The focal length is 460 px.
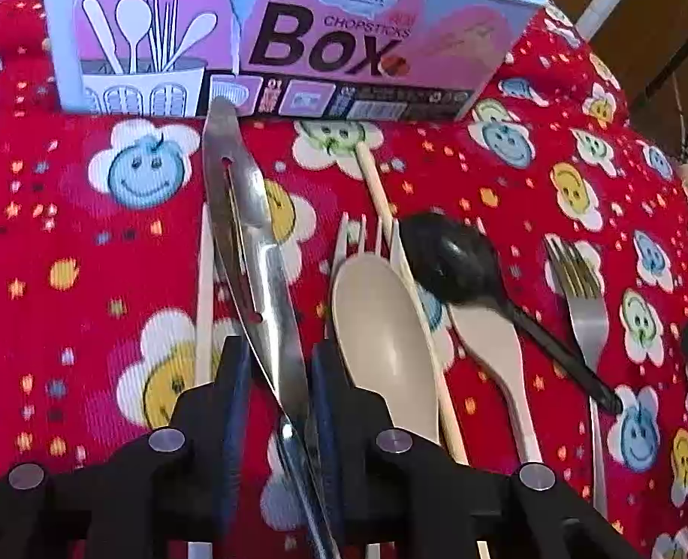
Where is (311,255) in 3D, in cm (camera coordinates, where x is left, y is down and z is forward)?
(1.0, -0.7, 14.7)

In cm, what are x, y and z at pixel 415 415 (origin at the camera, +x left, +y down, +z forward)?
(-2.1, 3.9, 12.9)

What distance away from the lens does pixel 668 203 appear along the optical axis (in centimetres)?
25.0

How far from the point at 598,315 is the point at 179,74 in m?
0.184

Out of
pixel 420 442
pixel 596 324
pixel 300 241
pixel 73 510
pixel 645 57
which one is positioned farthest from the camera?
pixel 645 57

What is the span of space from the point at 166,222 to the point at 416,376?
89 millimetres

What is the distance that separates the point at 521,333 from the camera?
0.526ft

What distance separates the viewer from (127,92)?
13.9 centimetres

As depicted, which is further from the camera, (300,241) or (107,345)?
(300,241)

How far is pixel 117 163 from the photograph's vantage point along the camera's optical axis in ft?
0.449

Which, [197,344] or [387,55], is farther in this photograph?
[387,55]

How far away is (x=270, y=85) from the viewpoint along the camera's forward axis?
15.3cm

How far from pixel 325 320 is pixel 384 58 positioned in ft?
0.314

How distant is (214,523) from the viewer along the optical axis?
6.9 centimetres

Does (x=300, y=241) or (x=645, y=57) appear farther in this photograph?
(x=645, y=57)

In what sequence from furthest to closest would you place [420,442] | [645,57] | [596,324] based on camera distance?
[645,57]
[596,324]
[420,442]

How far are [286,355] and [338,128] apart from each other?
9.5cm

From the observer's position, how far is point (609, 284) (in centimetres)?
19.0

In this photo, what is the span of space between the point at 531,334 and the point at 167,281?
0.410 feet

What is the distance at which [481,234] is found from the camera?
0.538ft

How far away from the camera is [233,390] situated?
9.9 centimetres

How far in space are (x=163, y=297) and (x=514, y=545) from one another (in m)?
0.108

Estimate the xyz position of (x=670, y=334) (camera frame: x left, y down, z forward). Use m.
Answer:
(-0.167, 0.032, 0.193)
